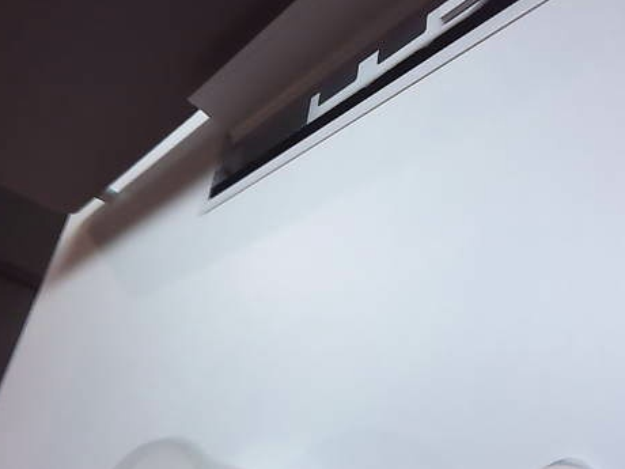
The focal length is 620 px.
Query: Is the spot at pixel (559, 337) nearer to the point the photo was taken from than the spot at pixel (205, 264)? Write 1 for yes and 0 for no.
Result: 1
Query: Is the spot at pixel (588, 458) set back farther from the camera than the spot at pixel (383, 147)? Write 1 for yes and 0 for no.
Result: 0
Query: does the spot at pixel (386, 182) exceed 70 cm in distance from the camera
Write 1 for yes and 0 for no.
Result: 0
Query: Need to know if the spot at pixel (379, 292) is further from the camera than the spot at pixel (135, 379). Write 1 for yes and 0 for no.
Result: 0
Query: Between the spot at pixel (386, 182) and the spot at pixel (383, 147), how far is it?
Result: About 3.4 cm.
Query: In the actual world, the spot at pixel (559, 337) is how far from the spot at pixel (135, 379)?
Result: 41.6 cm
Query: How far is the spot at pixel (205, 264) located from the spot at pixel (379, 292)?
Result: Close to 24.4 cm.
